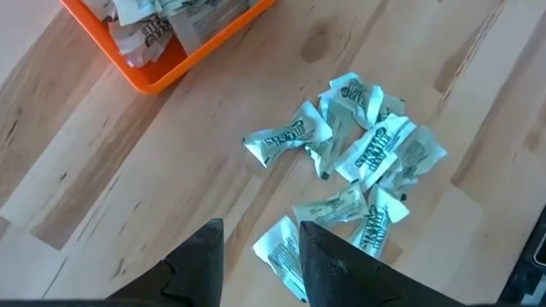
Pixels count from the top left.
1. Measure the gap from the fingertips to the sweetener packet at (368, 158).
~165 mm
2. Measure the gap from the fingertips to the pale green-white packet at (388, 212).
~171 mm
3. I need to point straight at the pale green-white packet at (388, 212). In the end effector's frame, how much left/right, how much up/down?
right: 105 mm, down: 50 mm
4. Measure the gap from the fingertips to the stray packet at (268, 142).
~127 mm
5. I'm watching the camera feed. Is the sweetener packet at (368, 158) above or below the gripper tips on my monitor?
above
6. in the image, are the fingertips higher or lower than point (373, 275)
higher
